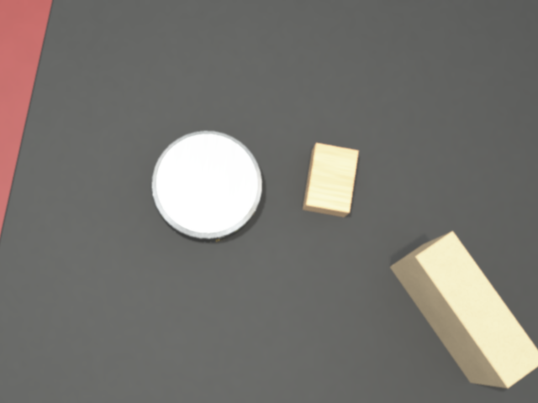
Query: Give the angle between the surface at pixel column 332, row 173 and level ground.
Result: Approximately 0°.
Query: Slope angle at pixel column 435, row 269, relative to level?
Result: Approximately 0°.
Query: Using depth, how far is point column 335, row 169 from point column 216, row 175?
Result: Approximately 96 millimeters.
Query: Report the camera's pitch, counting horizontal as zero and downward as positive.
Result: Approximately 78°.
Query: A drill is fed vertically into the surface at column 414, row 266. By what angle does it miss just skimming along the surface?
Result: Approximately 0°.
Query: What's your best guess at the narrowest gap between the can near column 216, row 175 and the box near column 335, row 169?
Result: Approximately 37 millimeters.
